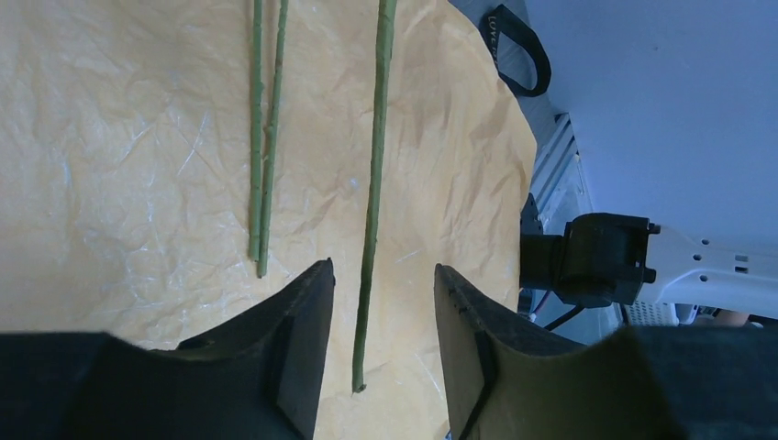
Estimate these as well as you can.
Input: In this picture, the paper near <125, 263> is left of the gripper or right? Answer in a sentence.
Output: Horizontally, the paper near <125, 263> is offset from the gripper to the left.
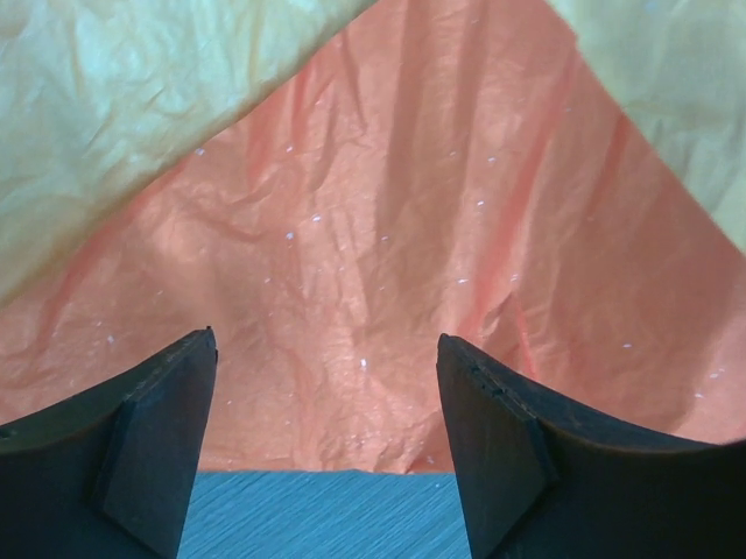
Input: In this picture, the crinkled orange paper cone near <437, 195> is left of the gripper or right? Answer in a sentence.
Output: Horizontally, the crinkled orange paper cone near <437, 195> is offset from the gripper to the right.
